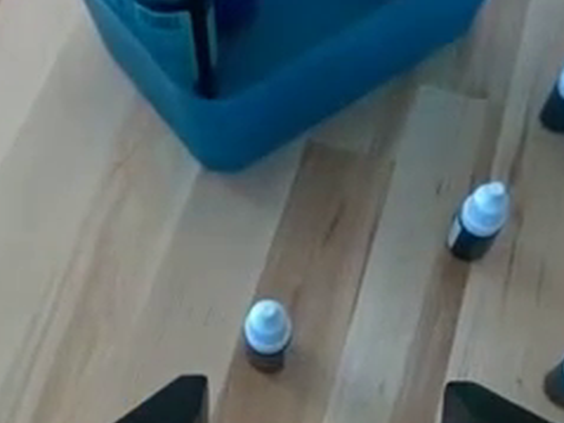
[request] Estimate the camera's range to the spot at pixel x=272, y=306. Measure in centimeters. Round it. Format: JSON
[reply] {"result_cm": 28}
[request] What's the range from the camera to the spot at pixel x=246, y=8? Measure in centimeters. Round it. Format: JSON
[reply] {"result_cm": 40}
[request] Depth reading at the box at x=348, y=55? Measure in centimeters. Round it. Format: JSON
[reply] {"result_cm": 33}
[request] what is distance of the spot at pixel x=307, y=154 to the camera
Measure in centimeters. Round it. Format: JSON
[reply] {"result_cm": 37}
[request] Is the gap between the camera and the spot at pixel x=506, y=100 smaller than 80 cm? Format: JSON
[reply] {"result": true}
[request] distance from the box at x=348, y=55 to the spot at pixel x=241, y=46? Measure in centimeters. Round it. Format: JSON
[reply] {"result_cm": 8}
[request] Work out how far the spot at pixel x=241, y=46 is from the camera's viewpoint. Measure in centimeters. Round it. Format: JSON
[reply] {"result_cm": 39}
